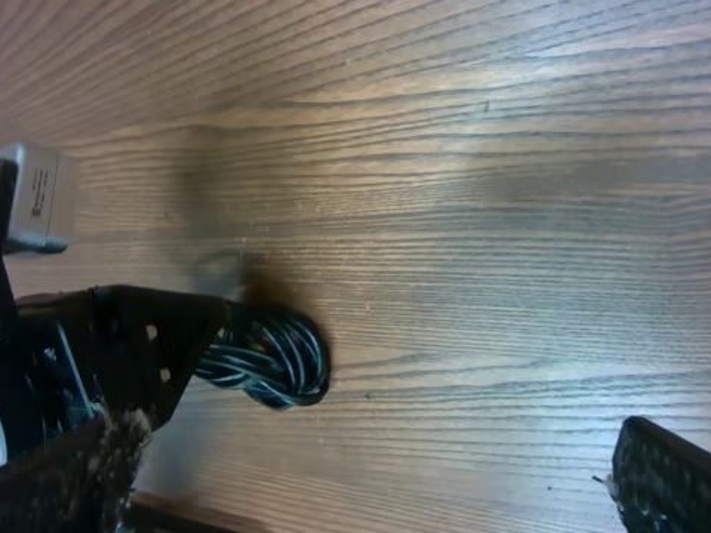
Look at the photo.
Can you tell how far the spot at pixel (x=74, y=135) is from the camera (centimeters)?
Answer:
37.2 centimeters
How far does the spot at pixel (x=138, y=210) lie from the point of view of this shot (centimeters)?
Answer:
37.0 centimeters
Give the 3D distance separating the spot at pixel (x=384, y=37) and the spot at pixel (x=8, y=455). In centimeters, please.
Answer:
24.4 centimeters
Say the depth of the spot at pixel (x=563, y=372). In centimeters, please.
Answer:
26.7 centimeters
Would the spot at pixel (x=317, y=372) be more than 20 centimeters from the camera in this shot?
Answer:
yes
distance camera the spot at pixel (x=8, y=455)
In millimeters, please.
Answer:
182 millimeters
